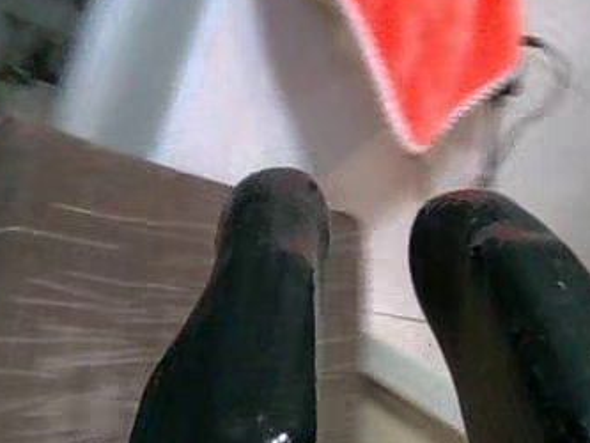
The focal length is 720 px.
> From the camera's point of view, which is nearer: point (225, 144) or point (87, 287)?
Should be point (87, 287).
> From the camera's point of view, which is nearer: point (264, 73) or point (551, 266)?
Should be point (551, 266).
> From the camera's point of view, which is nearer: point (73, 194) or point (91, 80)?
Should be point (73, 194).
